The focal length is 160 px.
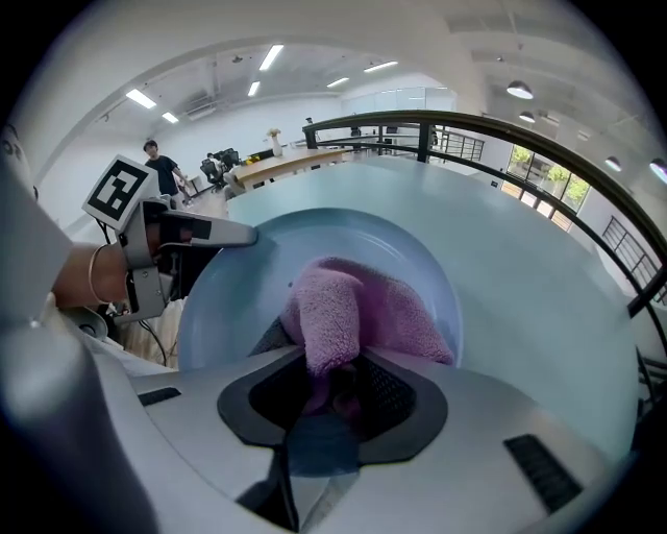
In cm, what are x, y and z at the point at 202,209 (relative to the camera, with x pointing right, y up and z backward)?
(-332.3, 150.1, -318.2)

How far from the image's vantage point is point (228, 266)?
0.152 metres

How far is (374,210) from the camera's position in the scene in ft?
0.989

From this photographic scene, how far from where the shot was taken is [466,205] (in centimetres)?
29.4

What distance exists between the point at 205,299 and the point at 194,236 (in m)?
0.068

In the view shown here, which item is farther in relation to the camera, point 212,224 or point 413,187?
point 413,187

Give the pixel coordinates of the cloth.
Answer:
(353, 308)

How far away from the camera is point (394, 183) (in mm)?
403

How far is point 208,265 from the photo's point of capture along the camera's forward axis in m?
0.151

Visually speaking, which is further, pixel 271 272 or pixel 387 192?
pixel 387 192

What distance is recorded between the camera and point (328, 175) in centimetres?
49.9

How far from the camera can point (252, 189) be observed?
0.916m

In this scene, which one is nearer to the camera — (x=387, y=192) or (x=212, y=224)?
(x=212, y=224)

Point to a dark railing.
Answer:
(542, 145)

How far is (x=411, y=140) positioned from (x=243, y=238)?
463.6 centimetres

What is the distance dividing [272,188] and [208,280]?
44.7cm

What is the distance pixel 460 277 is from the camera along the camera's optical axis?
17.4cm

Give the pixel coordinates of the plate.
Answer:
[225, 304]

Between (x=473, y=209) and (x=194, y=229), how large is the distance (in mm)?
506

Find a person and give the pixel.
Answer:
(161, 167)

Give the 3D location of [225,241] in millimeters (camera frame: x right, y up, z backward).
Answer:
(-118, 29, -151)
